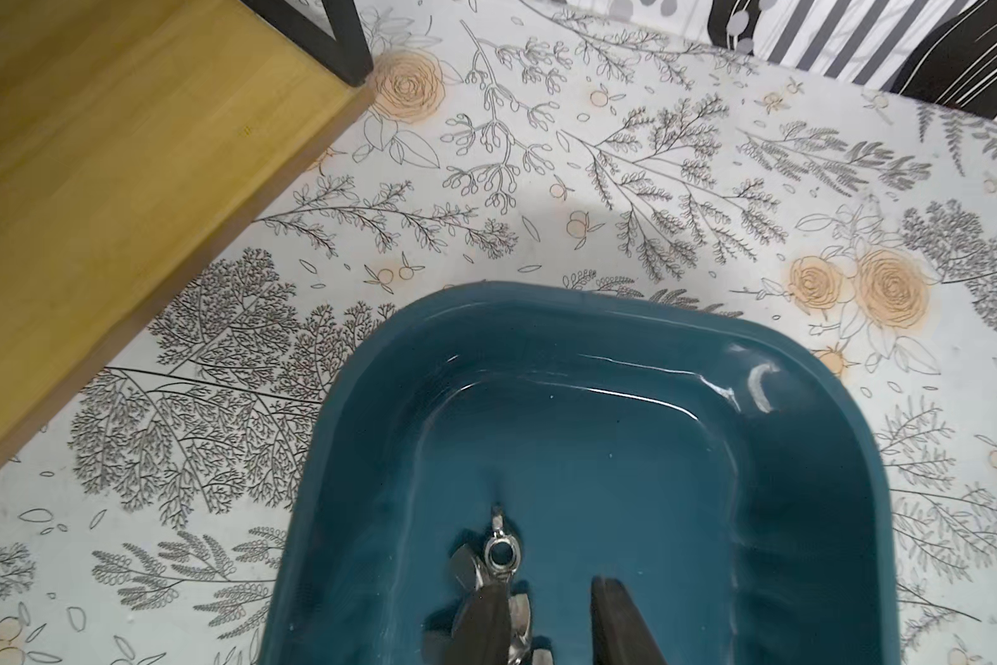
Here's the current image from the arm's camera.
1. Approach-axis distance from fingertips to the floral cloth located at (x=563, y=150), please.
The floral cloth located at (x=563, y=150): 16.3 cm.
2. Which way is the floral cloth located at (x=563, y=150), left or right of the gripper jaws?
Pretty sure it's right.
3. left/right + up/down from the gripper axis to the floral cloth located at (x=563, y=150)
It's 1.1 cm right and 7.8 cm up.
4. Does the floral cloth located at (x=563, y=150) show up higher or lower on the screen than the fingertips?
In the camera image, the floral cloth located at (x=563, y=150) appears higher than the fingertips.
